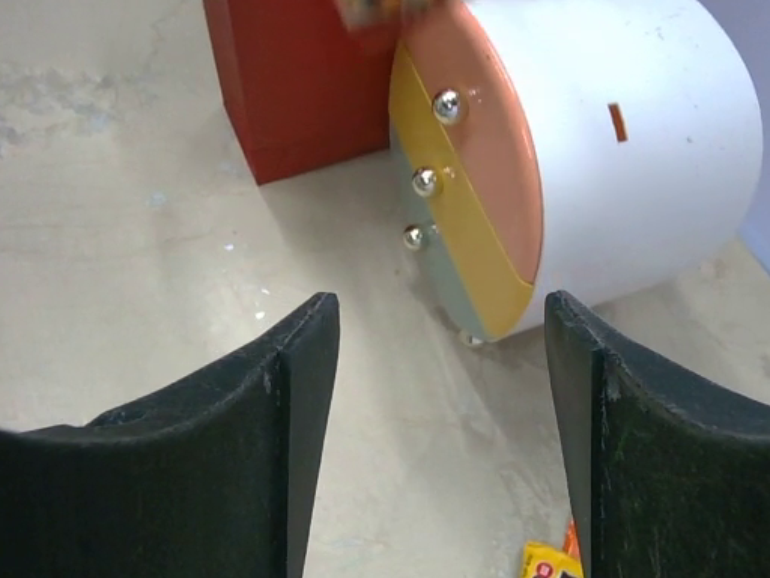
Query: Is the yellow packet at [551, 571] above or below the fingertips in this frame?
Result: below
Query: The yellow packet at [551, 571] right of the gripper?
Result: yes
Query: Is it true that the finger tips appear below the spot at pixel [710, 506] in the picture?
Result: no
